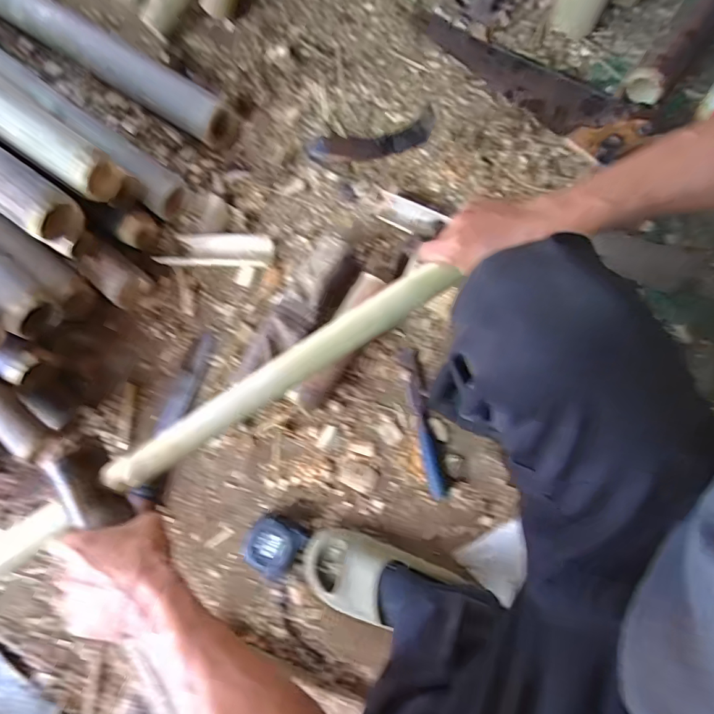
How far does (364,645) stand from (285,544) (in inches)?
7.31

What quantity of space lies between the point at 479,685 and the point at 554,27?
0.966 m

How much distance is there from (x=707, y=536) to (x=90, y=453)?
1.634 ft

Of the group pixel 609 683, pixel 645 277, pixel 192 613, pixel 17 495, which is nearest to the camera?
pixel 192 613

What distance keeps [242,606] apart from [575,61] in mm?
1020

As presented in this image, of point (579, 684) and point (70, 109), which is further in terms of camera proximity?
point (70, 109)

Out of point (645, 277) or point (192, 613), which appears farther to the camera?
point (645, 277)

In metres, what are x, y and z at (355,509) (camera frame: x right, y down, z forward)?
(-0.002, 0.229, 0.734)

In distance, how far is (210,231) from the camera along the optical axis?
0.796 m

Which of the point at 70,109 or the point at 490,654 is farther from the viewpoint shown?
the point at 70,109

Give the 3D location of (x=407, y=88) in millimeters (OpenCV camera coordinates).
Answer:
(86, -461, 835)

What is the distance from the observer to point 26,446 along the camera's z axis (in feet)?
2.110

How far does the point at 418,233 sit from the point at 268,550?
1.743 feet

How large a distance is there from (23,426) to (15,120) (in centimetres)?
41.8

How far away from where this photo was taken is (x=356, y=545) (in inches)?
27.30

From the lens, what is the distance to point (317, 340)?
1.601 ft

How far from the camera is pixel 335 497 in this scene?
73.7 cm

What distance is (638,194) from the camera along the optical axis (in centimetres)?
41.2

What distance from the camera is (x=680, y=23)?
775 millimetres

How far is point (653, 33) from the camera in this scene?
80.3cm

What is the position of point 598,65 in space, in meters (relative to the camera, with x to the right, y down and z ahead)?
(0.397, -0.479, 0.800)

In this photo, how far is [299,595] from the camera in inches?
28.34

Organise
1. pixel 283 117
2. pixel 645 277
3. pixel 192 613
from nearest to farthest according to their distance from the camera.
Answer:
pixel 192 613 < pixel 645 277 < pixel 283 117
